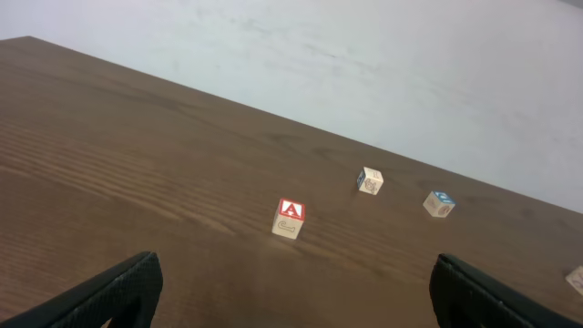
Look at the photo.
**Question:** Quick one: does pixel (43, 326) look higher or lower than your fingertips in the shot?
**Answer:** lower

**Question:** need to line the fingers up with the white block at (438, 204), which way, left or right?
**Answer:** right

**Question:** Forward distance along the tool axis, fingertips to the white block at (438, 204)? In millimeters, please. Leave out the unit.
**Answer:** 320

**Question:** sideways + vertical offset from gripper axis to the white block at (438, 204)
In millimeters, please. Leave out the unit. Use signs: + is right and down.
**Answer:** [228, 190]

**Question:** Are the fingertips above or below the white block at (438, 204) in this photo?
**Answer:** below

